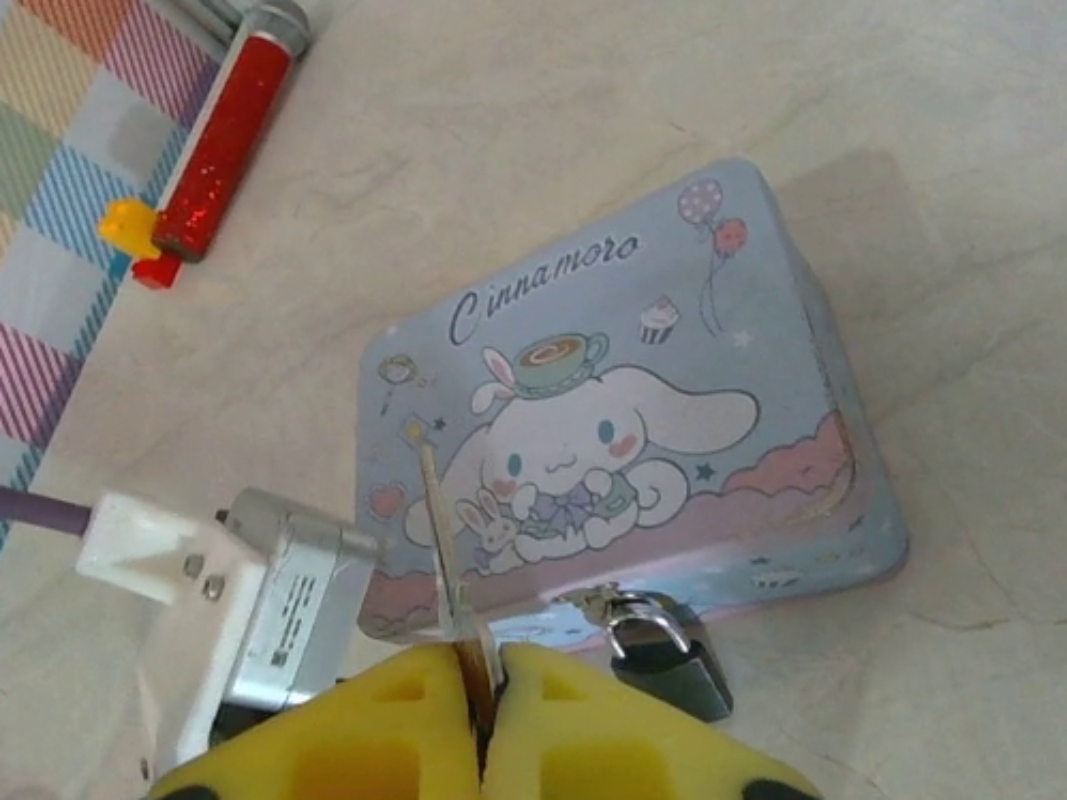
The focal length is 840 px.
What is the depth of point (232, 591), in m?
0.174
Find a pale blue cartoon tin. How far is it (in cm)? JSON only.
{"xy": [636, 405], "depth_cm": 26.1}
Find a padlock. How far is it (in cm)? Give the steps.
Position in the image: (670, 668)
Edges: (606, 621), (724, 678)
Span in pixels = √((724 - 606)² + (678 - 621)²) = 131 px
Real span ≈ 4.3 cm
Depth = focal length · real span / span in pixels = 840 · 4.3 / 131 = 27.6 cm
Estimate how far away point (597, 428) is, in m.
0.266
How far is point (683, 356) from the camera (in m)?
0.257
